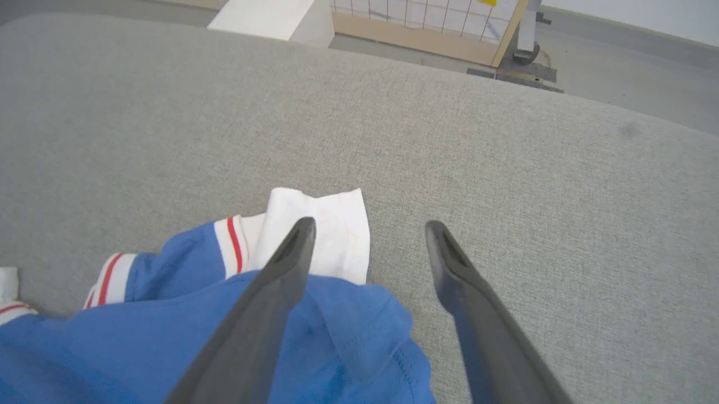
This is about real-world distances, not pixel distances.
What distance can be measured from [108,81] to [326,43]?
0.619m

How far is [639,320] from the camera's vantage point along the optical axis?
0.182 metres

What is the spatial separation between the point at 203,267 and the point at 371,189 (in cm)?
13.7

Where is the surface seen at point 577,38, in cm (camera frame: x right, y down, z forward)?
(61.4, -45.3, 75.4)

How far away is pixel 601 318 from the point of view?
0.183 metres

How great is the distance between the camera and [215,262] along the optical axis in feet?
0.649

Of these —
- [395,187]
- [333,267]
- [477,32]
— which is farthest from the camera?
[477,32]

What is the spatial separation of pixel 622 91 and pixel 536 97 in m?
0.679

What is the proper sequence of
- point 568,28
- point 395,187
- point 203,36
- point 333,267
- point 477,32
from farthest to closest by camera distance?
point 568,28
point 477,32
point 203,36
point 395,187
point 333,267

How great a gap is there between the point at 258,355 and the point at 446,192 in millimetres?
188

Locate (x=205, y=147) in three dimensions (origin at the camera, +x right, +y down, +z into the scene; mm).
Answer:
(-137, -47, 244)

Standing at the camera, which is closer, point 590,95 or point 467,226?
point 467,226

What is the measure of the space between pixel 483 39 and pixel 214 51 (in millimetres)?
649

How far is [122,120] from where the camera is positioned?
262mm

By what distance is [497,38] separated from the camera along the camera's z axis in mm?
664

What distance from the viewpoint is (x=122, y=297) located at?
178 millimetres

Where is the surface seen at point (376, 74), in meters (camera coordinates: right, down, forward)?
(0.018, -0.127, 0.281)

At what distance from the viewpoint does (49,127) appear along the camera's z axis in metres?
0.265

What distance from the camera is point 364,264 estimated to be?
192 millimetres

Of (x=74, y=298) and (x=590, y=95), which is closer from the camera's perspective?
(x=74, y=298)

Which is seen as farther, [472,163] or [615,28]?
[615,28]

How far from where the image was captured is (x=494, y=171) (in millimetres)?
229

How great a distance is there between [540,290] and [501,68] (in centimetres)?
72.7
